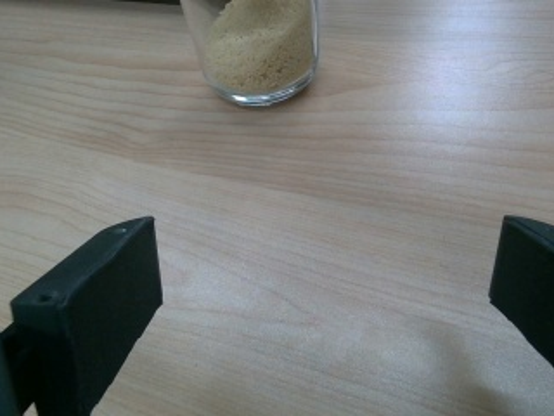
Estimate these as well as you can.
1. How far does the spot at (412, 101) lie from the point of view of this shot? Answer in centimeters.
~17.9 centimeters
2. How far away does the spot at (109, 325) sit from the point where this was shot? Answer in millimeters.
~71 millimeters
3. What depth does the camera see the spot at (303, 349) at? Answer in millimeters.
~117 millimeters
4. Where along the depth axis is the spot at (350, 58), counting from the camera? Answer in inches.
~8.2 inches
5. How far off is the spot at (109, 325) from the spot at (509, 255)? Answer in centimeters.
~8.5 centimeters
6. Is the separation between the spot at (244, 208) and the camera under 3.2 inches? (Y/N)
N
